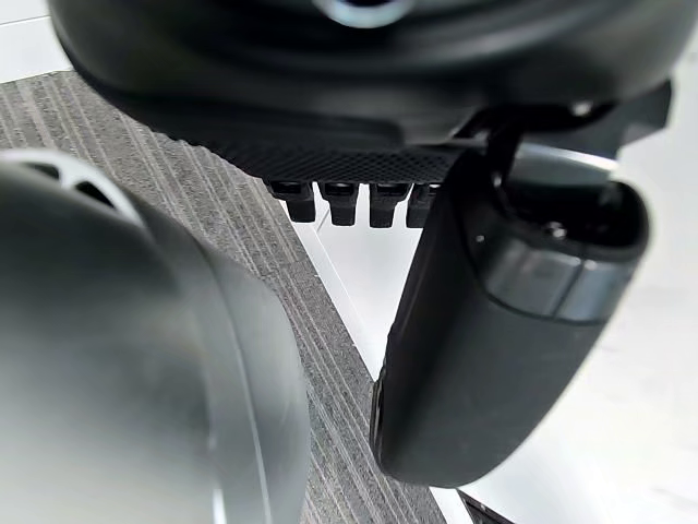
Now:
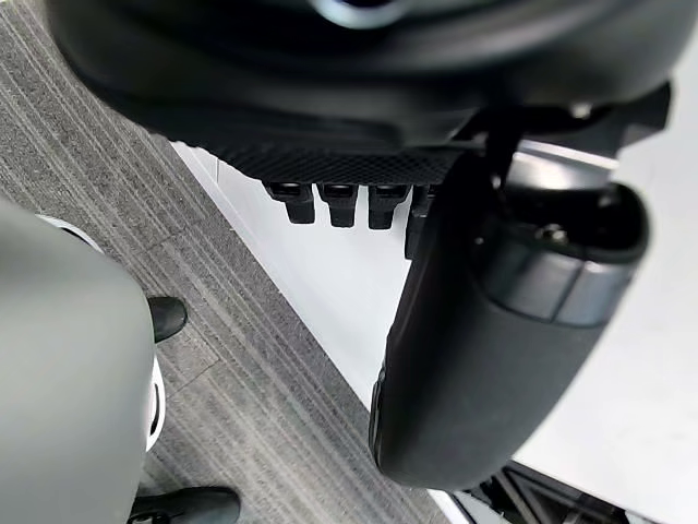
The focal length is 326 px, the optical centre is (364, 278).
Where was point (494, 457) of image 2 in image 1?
on the gripper
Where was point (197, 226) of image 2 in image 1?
[286, 269]
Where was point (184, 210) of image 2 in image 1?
[277, 253]
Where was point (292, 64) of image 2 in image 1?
on the gripper
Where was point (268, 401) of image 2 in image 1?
[329, 466]
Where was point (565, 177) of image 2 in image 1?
moved
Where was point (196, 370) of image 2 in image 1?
hidden
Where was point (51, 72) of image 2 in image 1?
hidden
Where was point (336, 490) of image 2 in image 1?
out of view
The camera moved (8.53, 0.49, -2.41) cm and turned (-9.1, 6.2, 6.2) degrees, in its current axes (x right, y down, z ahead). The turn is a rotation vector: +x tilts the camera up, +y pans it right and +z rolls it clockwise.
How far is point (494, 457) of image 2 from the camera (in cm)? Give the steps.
Match in image 1: it moves with the camera, so can't triangulate
Depth by eye ~ 6.9 cm
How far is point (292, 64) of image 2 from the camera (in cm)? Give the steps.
Match in image 1: it moves with the camera, so can't triangulate
Depth by eye ~ 3.9 cm
